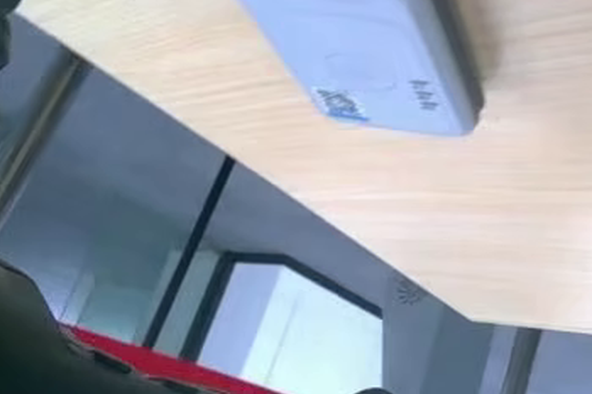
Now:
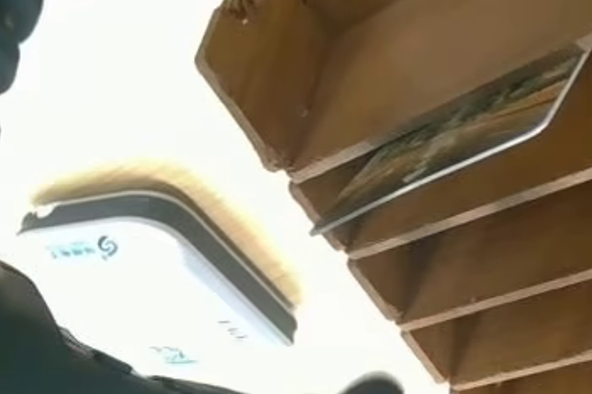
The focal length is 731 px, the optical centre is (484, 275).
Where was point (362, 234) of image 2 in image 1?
out of view
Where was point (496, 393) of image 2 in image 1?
out of view
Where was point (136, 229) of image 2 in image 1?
out of view
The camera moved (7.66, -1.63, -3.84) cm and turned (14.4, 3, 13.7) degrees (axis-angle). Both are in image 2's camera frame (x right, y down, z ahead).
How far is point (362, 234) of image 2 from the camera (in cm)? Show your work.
Match in image 1: out of view, so can't triangulate
Depth by eye ~ 19.2 cm
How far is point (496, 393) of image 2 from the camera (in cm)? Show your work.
Match in image 1: out of view, so can't triangulate
Depth by eye ~ 22.9 cm
